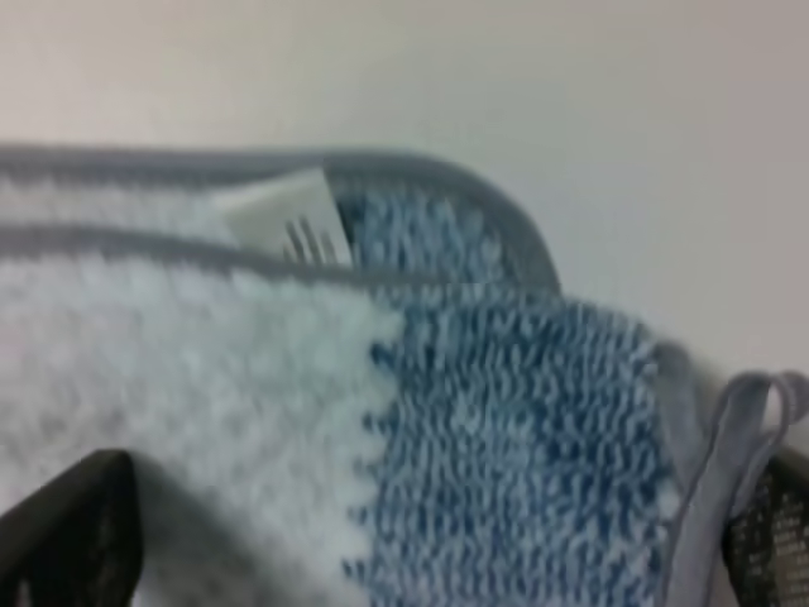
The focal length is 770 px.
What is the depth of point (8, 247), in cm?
13.4
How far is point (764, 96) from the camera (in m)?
0.15
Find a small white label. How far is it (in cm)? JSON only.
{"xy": [285, 215], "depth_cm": 14.3}
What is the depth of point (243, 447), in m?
0.12
